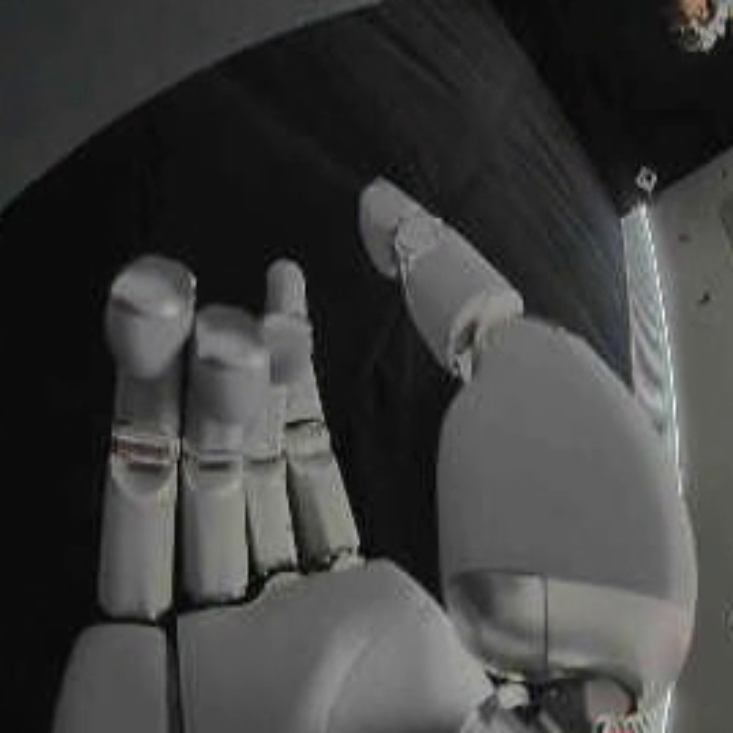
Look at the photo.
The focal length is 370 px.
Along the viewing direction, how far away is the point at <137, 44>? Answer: It's about 0.227 meters away.
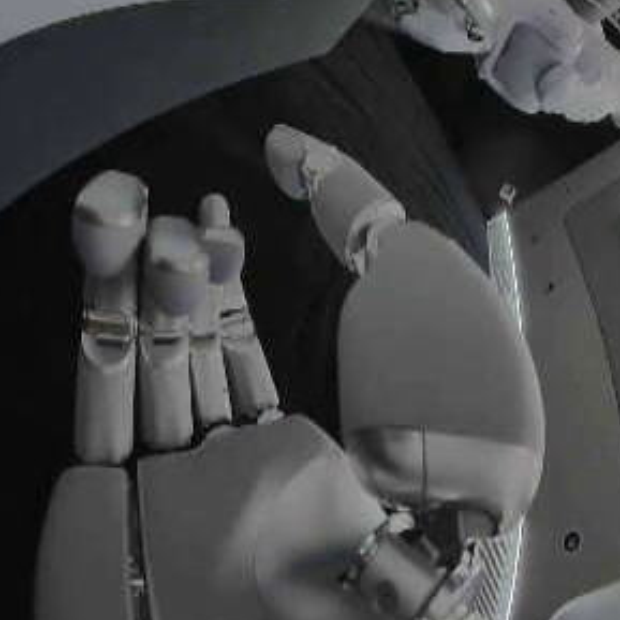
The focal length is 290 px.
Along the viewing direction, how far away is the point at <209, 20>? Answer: It's about 0.229 meters away.
